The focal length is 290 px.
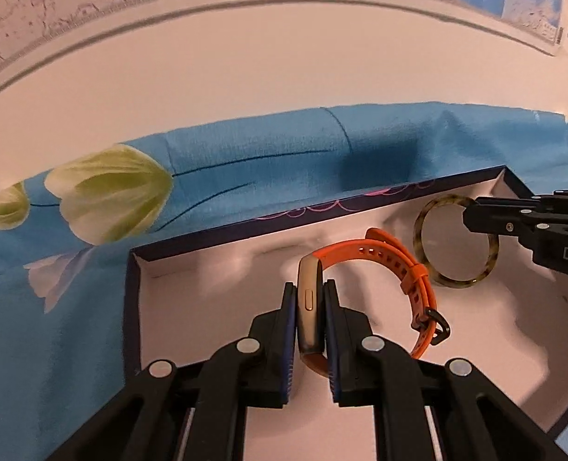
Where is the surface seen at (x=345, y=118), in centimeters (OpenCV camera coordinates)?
(5.0, -9.3, 22.2)

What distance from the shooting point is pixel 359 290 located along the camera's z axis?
0.531 ft

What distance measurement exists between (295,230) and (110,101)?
175mm

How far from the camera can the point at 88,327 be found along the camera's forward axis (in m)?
0.145

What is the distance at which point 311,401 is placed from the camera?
12.3 centimetres

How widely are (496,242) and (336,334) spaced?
0.137 m

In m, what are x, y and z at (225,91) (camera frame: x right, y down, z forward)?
(-0.047, -0.107, 0.199)

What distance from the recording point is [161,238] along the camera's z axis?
0.517 ft

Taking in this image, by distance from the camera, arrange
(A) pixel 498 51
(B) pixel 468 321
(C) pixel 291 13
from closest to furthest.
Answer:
(B) pixel 468 321 < (C) pixel 291 13 < (A) pixel 498 51

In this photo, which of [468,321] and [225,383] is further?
[468,321]

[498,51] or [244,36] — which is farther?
[498,51]

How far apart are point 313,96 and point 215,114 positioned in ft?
0.268

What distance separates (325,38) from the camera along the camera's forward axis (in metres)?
0.182

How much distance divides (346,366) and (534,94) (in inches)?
16.92

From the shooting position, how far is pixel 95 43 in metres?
0.140

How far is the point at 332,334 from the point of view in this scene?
3.52 inches

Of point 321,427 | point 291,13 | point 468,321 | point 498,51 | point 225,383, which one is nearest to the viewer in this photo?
point 225,383

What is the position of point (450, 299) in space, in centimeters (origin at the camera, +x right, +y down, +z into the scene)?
(10.3, 4.4, 15.3)

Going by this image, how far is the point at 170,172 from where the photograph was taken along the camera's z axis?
21.3cm

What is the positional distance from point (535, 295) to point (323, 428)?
0.568ft

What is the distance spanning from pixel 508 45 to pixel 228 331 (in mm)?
383

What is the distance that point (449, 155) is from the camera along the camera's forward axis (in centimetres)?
25.4
